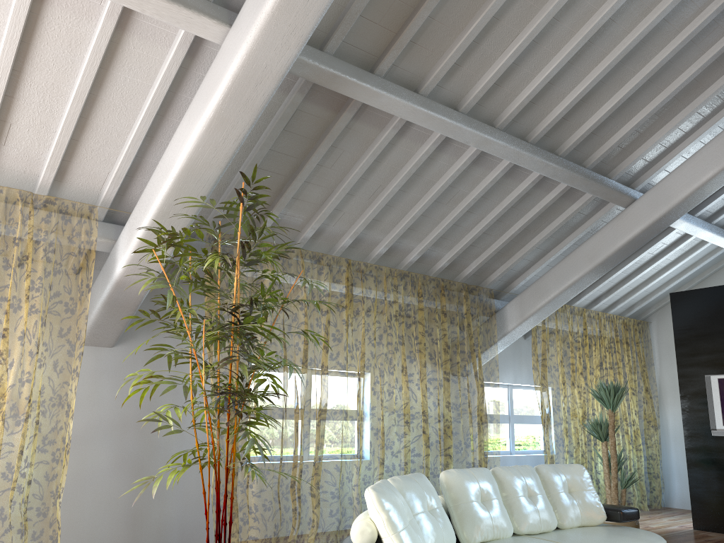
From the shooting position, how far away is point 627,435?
1935 cm

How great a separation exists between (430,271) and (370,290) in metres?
4.21

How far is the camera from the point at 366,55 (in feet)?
14.1

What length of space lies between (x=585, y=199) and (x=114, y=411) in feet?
15.9

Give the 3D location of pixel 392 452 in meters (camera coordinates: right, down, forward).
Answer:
(0.50, 2.96, 10.23)

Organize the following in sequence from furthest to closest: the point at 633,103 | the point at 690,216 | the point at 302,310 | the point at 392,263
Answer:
the point at 302,310
the point at 690,216
the point at 392,263
the point at 633,103

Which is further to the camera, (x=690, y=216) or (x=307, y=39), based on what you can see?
(x=690, y=216)

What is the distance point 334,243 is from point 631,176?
308 cm

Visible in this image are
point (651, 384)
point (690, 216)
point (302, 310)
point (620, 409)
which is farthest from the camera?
point (651, 384)

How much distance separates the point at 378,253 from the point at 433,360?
222 inches

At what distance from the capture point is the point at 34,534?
30.2 feet

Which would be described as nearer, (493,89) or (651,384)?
(493,89)

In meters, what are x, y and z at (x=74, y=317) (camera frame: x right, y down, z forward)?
(-4.73, 0.75, 10.32)

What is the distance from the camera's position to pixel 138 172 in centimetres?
459

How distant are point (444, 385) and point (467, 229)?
9.27 metres

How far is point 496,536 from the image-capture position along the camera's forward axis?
12.2ft

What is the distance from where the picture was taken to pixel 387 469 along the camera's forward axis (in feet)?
33.5

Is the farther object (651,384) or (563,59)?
(651,384)

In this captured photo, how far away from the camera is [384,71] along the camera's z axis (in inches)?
172

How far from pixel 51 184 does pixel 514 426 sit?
6517 mm

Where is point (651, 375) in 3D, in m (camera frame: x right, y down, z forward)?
(7.25, 2.61, 15.70)

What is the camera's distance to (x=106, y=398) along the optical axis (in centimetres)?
520

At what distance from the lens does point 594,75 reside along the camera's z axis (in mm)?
4952
